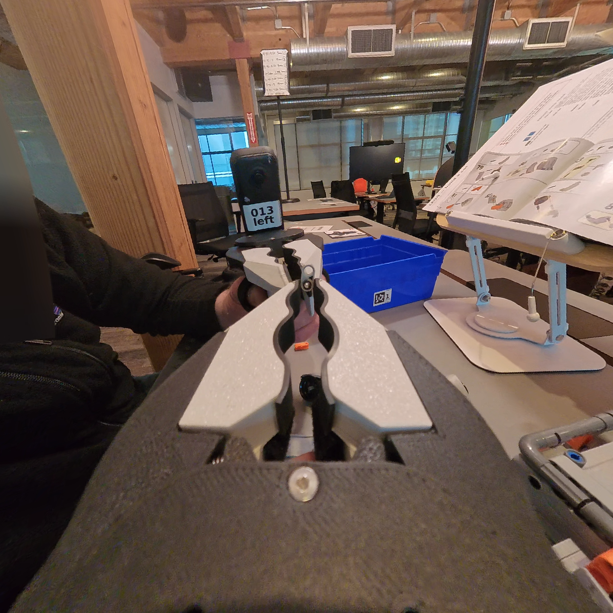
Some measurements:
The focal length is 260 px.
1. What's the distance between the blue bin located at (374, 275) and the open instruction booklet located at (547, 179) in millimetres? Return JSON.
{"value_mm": 254}
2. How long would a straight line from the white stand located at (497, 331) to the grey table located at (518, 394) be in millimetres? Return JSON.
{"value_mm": 131}
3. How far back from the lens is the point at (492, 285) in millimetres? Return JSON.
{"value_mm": 590}
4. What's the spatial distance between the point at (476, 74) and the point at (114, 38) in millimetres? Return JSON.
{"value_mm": 1047}
